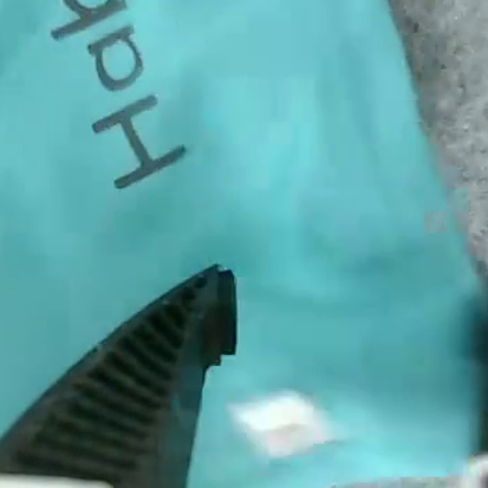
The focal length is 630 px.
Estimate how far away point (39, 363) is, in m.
0.148
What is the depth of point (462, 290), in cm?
15.0
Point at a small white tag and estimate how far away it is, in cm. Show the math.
Pixel: (276, 422)
Endpoints: (247, 436), (323, 411)
Span in the image = √((323 − 247)² + (436 − 411)²) = 80 px
Real span ≈ 2.1 cm
Distance from the camera = focal length × real span / span in the image = 630 × 2.1 / 80 = 16.5 cm
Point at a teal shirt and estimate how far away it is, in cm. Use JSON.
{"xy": [196, 155], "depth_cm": 14.3}
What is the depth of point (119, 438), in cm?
8.5
